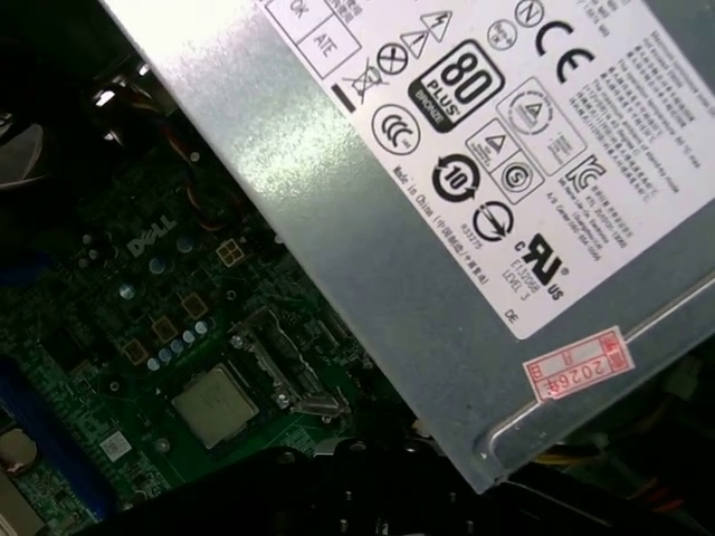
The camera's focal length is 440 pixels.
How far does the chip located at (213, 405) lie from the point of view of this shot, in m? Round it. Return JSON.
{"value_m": 0.21}

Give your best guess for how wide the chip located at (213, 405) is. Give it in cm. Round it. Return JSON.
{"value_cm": 3}

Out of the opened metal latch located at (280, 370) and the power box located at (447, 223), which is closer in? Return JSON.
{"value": "power box"}

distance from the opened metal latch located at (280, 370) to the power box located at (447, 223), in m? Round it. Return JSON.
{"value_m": 0.16}

